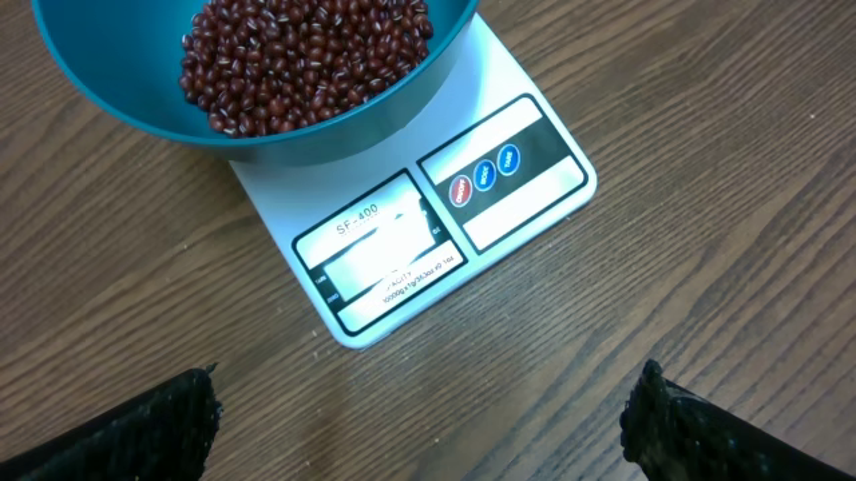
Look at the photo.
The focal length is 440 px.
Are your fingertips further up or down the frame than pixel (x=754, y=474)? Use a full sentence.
The fingertips are further up in the frame.
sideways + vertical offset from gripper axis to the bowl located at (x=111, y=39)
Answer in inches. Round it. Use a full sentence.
The sideways and vertical offset from the gripper's axis to the bowl located at (x=111, y=39) is 5 in to the left and 3 in up.
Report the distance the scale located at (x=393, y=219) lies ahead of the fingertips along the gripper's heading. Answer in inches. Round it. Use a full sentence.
Depth-wise, along the approach, the scale lies in front of the fingers by 5 in.
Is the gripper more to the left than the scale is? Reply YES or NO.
NO
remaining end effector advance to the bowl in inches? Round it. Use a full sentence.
Projected onto the approach axis, the distance from the fingertips to the bowl comes to 5 in.
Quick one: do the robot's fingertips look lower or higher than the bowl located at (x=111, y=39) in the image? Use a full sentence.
The robot's fingertips are lower in the image.
